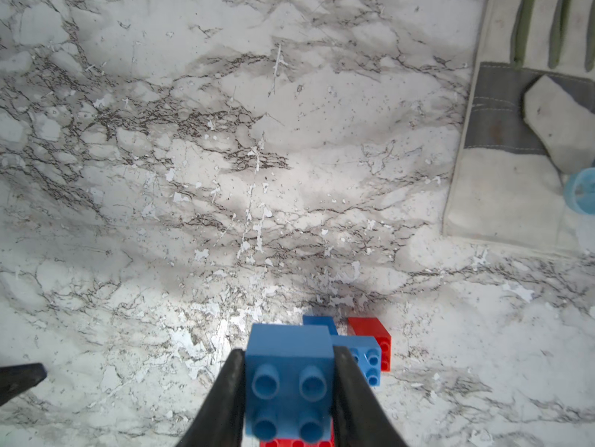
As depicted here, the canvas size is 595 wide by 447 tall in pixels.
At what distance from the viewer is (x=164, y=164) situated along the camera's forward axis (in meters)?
0.255

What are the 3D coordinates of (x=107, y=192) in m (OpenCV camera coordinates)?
(-0.204, -0.031, 0.255)

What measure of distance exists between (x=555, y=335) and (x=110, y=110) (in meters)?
0.517

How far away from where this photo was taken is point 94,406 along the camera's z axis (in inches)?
10.56

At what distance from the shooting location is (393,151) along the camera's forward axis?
0.263 metres

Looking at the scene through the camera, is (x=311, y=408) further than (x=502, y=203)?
No

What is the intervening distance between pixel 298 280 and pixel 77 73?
309 millimetres

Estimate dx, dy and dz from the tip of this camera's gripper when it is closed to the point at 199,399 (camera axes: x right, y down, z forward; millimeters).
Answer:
(-103, 131, 176)

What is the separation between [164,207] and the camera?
25.8 cm

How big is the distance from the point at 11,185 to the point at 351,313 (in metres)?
0.388

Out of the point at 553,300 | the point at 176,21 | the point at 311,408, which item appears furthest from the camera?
the point at 553,300

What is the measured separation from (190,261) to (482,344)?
0.321 metres

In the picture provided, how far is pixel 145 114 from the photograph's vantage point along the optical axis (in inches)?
9.91

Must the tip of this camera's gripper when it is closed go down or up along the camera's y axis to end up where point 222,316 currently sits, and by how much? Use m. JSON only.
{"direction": "down", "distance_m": 0.044}

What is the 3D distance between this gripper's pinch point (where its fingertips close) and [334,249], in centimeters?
17.8

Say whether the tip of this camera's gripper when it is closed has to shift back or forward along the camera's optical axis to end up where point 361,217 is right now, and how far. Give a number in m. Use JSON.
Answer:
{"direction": "forward", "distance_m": 0.170}

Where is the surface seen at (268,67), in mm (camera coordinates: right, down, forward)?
(-30, -148, 253)

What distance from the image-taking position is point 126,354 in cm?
26.6

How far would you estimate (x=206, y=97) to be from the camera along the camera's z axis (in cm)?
25.3

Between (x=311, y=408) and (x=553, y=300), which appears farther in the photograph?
(x=553, y=300)

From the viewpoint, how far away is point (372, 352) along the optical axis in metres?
0.220

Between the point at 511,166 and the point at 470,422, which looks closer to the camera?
the point at 511,166

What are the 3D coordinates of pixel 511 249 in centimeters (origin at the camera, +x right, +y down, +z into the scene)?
(21.9, 2.4, 27.1)

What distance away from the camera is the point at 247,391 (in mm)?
82

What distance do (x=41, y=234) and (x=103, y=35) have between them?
0.207 m

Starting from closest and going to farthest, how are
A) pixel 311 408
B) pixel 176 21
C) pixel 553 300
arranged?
pixel 311 408
pixel 176 21
pixel 553 300

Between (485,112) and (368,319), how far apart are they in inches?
8.73
